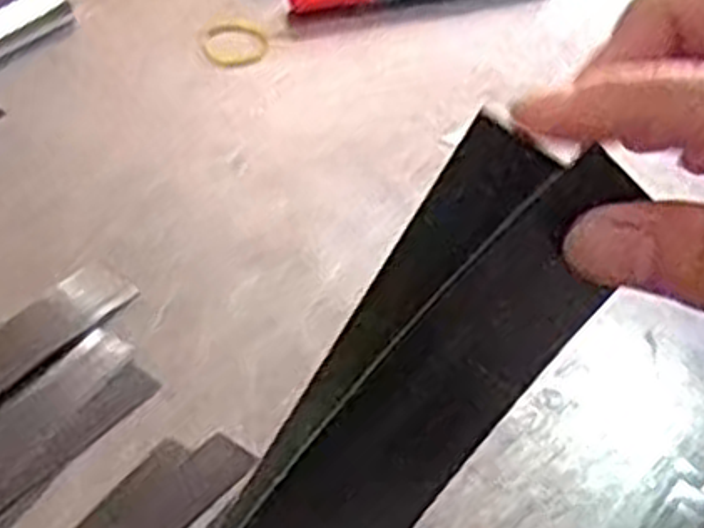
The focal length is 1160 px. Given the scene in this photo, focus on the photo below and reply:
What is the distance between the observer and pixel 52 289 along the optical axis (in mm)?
393

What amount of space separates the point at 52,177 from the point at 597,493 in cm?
23.1

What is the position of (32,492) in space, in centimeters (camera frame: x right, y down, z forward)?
(-9.4, 6.7, 33.9)

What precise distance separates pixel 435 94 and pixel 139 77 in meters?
0.13

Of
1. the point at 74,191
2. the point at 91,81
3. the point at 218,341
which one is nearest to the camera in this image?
the point at 218,341

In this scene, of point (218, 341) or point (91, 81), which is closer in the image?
point (218, 341)

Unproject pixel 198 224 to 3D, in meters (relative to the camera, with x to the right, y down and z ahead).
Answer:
(-0.056, -0.014, 0.424)

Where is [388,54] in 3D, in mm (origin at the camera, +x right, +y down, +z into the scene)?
(17, -94, 523)

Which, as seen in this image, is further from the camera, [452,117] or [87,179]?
[452,117]

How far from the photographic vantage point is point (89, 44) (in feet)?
1.65

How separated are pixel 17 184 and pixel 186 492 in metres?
0.16

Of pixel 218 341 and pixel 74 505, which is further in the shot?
pixel 218 341

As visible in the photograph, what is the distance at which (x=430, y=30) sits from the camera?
537mm

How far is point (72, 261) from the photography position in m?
0.41

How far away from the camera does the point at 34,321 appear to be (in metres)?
0.38

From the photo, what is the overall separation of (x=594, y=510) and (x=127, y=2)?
12.70 inches

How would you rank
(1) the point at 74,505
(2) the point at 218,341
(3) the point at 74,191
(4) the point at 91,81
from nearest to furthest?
(1) the point at 74,505, (2) the point at 218,341, (3) the point at 74,191, (4) the point at 91,81

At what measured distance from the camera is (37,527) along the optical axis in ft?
1.08

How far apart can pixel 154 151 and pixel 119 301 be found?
8.1 cm

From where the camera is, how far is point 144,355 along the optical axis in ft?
1.23

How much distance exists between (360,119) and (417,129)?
25mm

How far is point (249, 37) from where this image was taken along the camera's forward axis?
1.698 ft

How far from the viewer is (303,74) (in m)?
0.51
